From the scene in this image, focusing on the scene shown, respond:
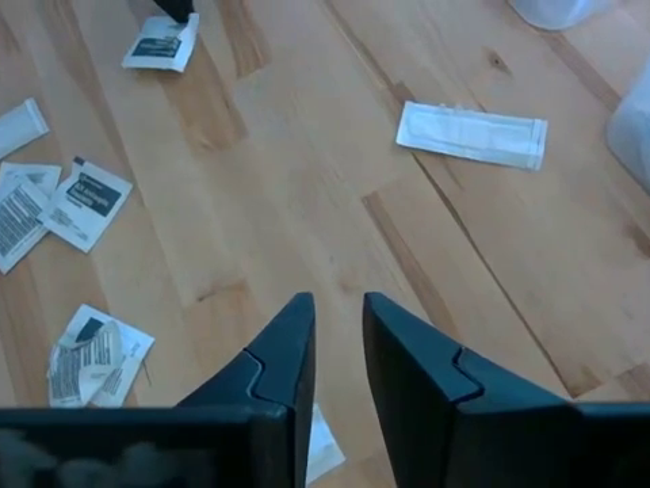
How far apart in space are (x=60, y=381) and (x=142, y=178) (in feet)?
0.464

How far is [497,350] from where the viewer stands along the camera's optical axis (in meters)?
0.247

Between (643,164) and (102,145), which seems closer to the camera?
(643,164)

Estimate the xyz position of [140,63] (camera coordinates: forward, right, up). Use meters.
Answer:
(0.334, -0.144, 0.140)

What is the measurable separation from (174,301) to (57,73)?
0.224 m

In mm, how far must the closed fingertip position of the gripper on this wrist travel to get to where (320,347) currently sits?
154

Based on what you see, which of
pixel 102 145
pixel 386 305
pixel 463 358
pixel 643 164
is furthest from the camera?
pixel 102 145

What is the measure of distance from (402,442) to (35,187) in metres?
0.329

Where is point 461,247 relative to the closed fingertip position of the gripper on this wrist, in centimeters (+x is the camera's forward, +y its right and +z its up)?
(15.7, 7.5, 1.6)

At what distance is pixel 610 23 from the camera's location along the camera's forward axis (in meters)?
0.301

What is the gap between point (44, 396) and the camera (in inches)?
10.48

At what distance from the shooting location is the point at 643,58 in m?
0.290

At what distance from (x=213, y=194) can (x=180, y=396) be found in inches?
5.10

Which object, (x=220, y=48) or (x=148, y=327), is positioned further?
(x=220, y=48)

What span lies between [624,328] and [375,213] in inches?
5.87

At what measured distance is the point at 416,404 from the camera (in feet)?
0.242

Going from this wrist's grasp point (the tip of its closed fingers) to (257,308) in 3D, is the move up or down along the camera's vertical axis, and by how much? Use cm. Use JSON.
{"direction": "down", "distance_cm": 2.2}

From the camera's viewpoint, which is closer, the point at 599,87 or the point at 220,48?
the point at 599,87

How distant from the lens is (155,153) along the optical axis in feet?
1.019

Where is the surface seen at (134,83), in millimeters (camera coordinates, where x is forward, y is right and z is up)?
(332, -147, 124)

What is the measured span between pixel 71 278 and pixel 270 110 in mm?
178

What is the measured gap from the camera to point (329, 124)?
30.2cm

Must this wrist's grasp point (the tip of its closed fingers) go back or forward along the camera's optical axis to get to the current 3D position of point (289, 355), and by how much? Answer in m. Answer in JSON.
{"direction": "back", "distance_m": 0.037}

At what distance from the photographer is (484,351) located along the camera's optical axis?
0.248m

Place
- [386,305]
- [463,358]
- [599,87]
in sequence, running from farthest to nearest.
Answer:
1. [599,87]
2. [386,305]
3. [463,358]

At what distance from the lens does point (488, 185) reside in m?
0.277

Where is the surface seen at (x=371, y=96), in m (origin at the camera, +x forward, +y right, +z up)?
(0.305, 0.032, 0.101)
